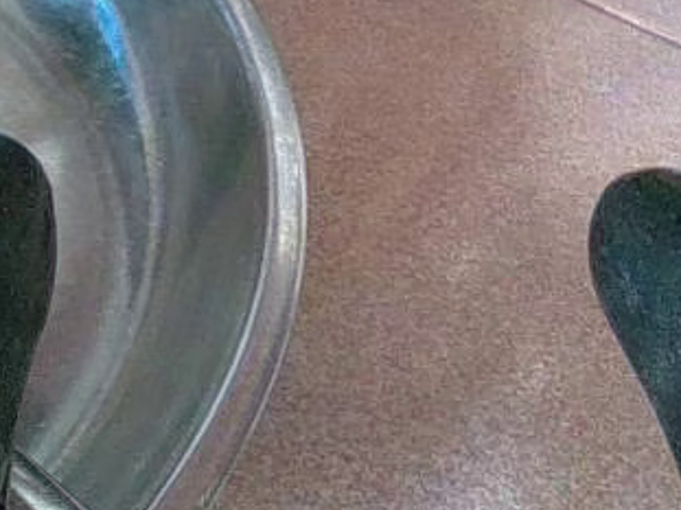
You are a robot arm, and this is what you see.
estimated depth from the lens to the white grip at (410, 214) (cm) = No white grip in this image
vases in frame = No
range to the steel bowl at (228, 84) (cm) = 14
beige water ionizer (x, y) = No beige water ionizer in this image
